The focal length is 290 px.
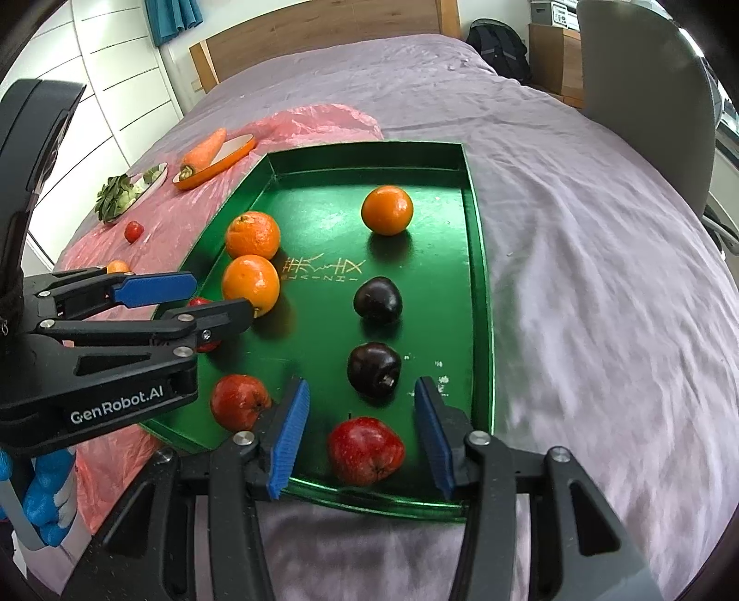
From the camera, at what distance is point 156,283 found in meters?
0.140

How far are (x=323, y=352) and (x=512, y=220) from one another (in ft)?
0.589

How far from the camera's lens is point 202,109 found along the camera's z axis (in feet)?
3.115

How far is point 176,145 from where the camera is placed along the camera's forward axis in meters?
0.621

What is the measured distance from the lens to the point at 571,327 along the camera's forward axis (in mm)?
140

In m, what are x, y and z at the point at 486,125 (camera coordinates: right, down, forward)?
(0.186, -0.274, 0.327)

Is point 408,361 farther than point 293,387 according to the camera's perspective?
Yes

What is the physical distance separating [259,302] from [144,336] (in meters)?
0.090

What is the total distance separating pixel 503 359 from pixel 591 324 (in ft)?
0.231

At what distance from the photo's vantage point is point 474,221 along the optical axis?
178mm

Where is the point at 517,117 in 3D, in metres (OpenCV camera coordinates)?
(0.266, -0.325, 0.343)

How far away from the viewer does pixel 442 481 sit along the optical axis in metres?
0.070

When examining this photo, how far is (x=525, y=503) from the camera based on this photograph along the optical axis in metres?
0.095

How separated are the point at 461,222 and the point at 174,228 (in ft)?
1.052

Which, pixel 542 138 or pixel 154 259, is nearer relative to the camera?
pixel 154 259

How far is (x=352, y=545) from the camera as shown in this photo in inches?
3.97

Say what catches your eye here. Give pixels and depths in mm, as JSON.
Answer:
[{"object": "green tray", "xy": [478, 258], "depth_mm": 161}, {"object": "red apple", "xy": [366, 449], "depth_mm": 107}]

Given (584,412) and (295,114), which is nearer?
(584,412)
